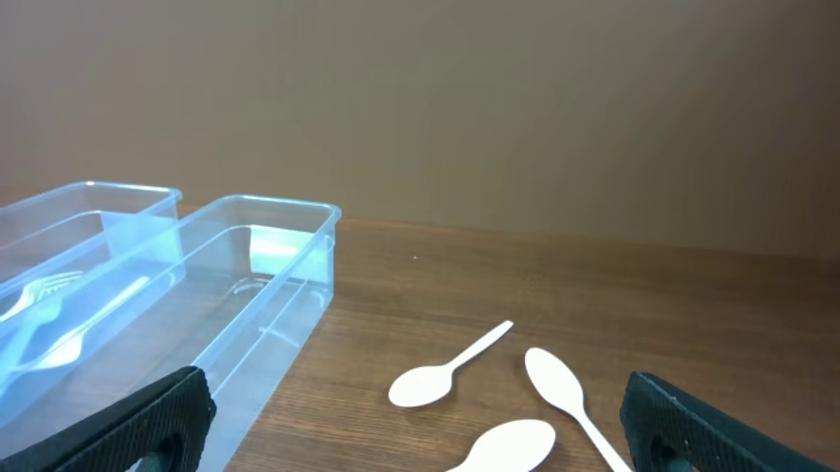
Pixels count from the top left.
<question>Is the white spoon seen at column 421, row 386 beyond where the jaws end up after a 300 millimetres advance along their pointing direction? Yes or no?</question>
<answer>no</answer>
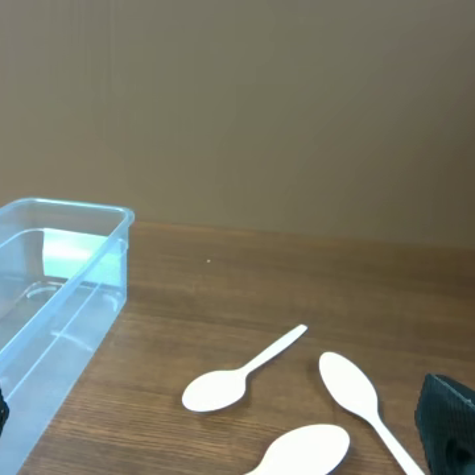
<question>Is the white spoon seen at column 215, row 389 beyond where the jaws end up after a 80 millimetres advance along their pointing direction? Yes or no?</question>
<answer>yes</answer>
